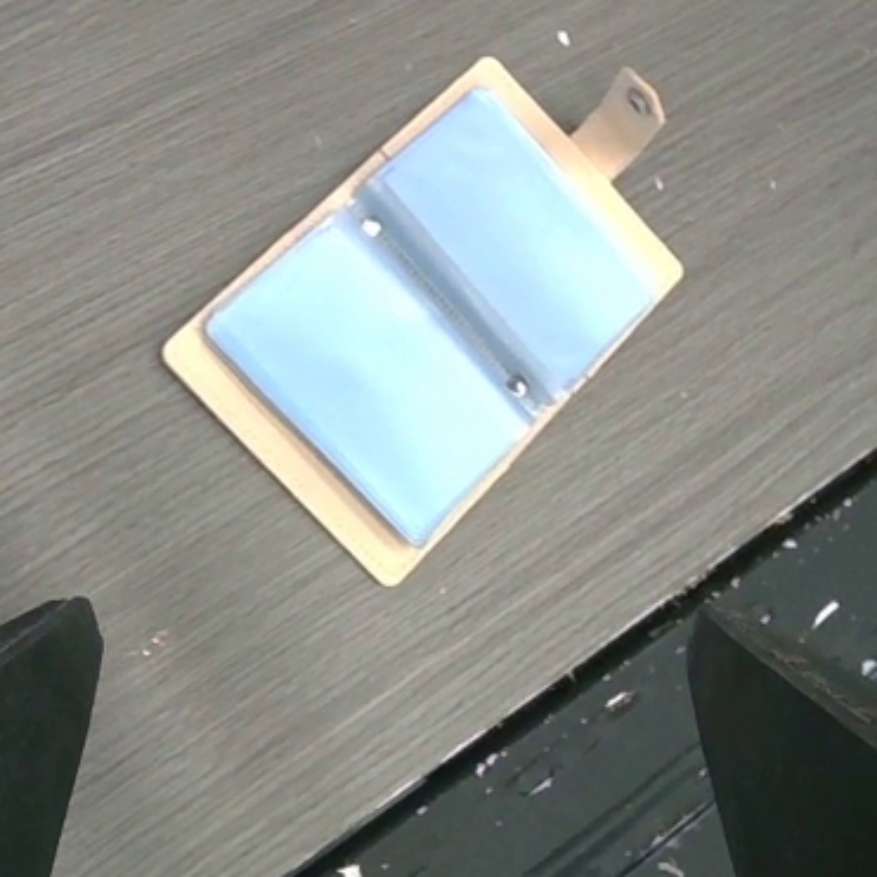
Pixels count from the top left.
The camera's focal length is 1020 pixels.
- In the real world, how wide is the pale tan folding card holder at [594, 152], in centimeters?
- 10.0 centimeters.
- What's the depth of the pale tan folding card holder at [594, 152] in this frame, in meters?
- 0.359 meters.
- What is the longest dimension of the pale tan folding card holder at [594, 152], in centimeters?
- 17.4 centimeters.
